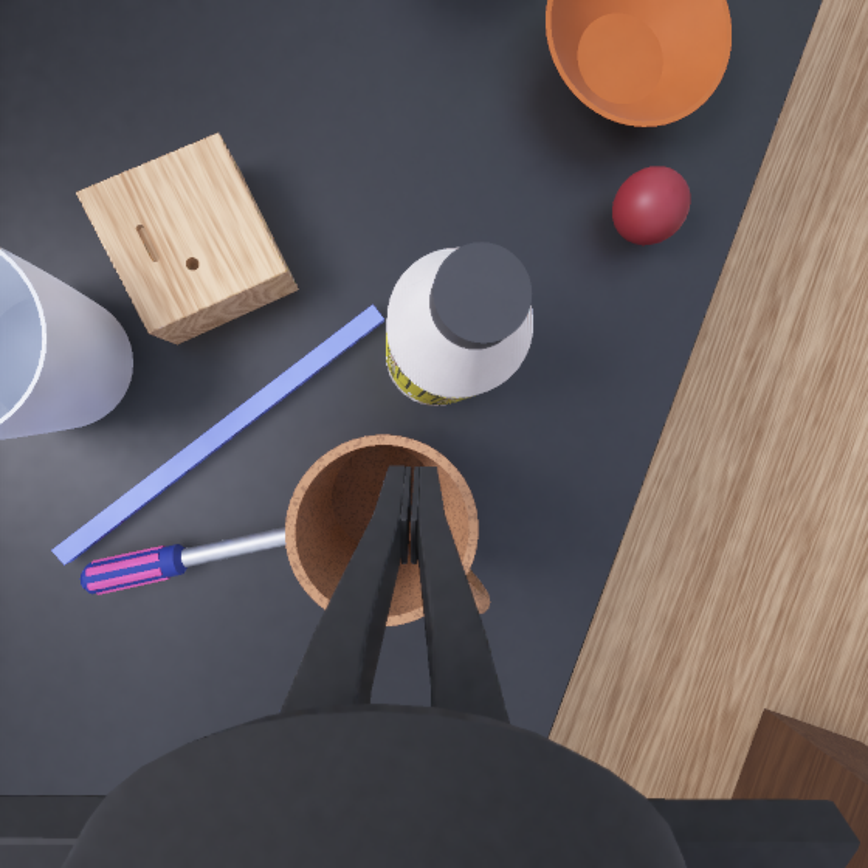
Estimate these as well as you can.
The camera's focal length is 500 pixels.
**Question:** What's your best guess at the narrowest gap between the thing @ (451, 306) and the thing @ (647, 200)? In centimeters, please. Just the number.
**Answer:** 9.5

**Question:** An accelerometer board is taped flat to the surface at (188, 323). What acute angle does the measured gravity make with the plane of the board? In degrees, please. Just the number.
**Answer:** 1

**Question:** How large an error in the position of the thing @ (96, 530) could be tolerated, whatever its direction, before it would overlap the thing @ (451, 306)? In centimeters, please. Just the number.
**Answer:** 0.7

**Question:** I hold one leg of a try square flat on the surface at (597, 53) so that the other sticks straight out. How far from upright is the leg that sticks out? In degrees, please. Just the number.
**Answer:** 0

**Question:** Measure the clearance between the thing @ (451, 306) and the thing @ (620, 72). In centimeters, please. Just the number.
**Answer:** 12.1

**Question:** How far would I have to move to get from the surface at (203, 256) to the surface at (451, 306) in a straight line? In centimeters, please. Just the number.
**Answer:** 15.6

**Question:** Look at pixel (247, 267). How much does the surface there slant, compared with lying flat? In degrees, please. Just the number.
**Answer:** 0

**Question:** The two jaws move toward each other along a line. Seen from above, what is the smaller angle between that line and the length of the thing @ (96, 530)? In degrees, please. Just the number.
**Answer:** 39

